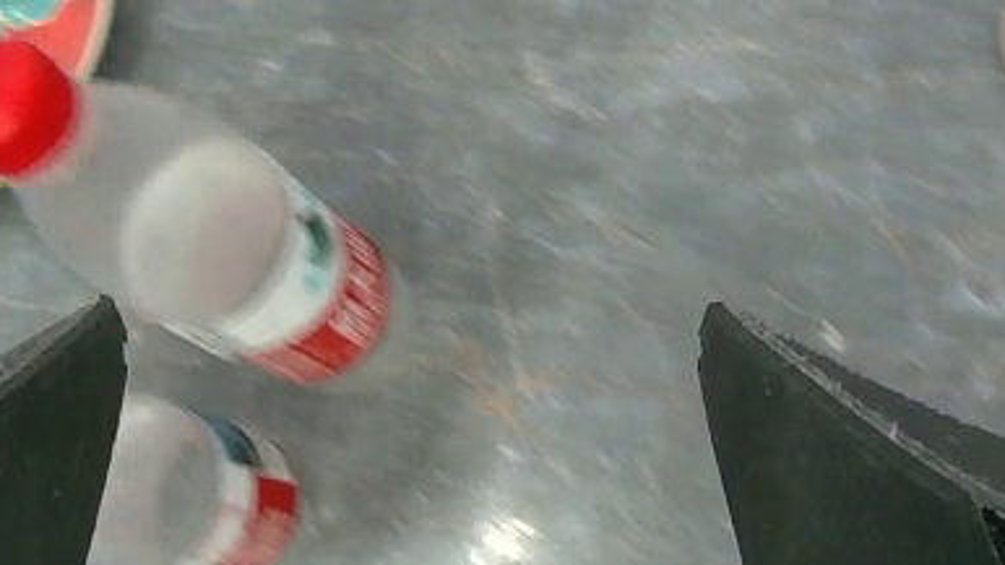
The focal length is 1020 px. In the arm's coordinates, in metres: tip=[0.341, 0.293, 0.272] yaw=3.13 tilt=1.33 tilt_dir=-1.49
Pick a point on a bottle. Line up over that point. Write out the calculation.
Bottle: at (201, 501)
Spot straight below the gripper: (658, 538)
Error right in the picture ≈ -0.136 m
Error up in the picture ≈ 0.008 m
Picture right, in the arm's axes = (cos(yaw), sin(yaw)) = (cos(3.13), sin(3.13)) = (-1.000, 0.012)
Picture up, in the arm's axes = (-sin(yaw), cos(yaw)) = (-0.012, -1.000)
Move = error right × picture right + error up × picture up = -0.136 × (-1.000, 0.012) + 0.008 × (-0.012, -1.000) = (0.136, -0.010) m
Goal = tip + move = (0.341, 0.293) + (0.136, -0.010) = (0.477, 0.283) m
Distance to move = √(0.136² + (-0.010)²) = 0.136 m
Lined up to begin with (within 0.02 m)? 0.136 ≥ 0.02, so no
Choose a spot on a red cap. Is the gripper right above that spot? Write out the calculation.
Red cap: at (3, 95)
Spot straight below the gripper: (658, 538)
Error right in the picture ≈ -0.110 m
Error up in the picture ≈ 0.077 m
Picture right, in the arm's axes = (cos(yaw), sin(yaw)) = (cos(3.13), sin(3.13)) = (-1.000, 0.012)
Picture up, in the arm's axes = (-sin(yaw), cos(yaw)) = (-0.012, -1.000)
Move = error right × picture right + error up × picture up = -0.110 × (-1.000, 0.012) + 0.077 × (-0.012, -1.000) = (0.109, -0.078) m
Goal = tip + move = (0.341, 0.293) + (0.109, -0.078) = (0.450, 0.215) m
Distance to move = √(0.109² + (-0.078)²) = 0.134 m
Lined up (within 0.02 m)? 0.134 ≥ 0.02, so no
